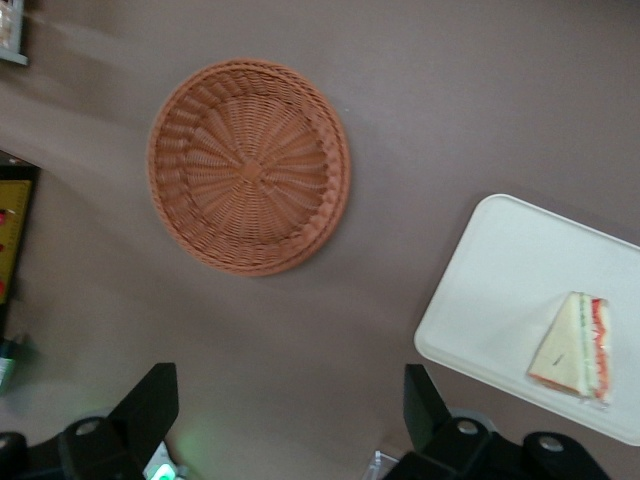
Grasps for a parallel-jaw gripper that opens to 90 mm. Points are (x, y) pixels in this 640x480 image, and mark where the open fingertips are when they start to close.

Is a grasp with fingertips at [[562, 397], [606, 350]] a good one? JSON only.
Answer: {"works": false, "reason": "slips"}

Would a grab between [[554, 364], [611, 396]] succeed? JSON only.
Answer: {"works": true}

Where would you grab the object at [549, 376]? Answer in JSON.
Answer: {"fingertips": [[551, 384], [617, 363]]}

